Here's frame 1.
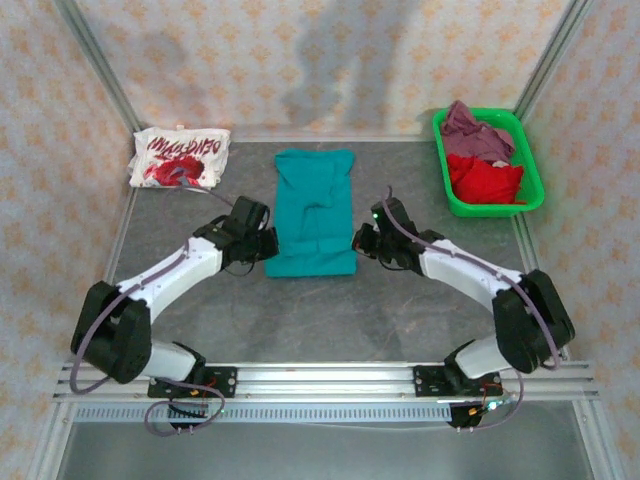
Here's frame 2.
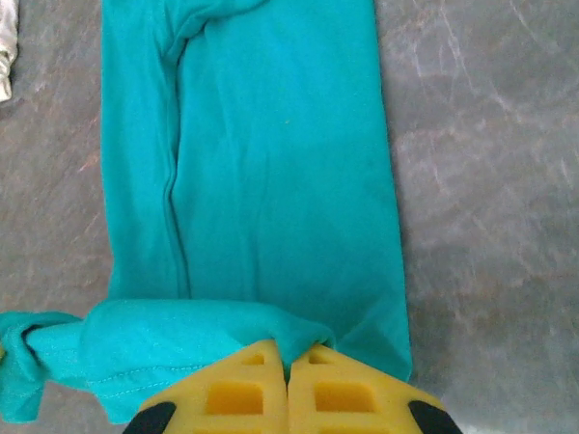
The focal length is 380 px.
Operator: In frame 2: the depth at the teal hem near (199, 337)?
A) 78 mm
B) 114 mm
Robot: B) 114 mm
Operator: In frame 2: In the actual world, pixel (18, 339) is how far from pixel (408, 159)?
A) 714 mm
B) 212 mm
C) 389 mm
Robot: B) 212 mm
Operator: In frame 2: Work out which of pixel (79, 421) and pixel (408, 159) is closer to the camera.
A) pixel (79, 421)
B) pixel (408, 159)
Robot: B) pixel (408, 159)
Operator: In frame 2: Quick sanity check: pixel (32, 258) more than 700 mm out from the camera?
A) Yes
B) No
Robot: B) No
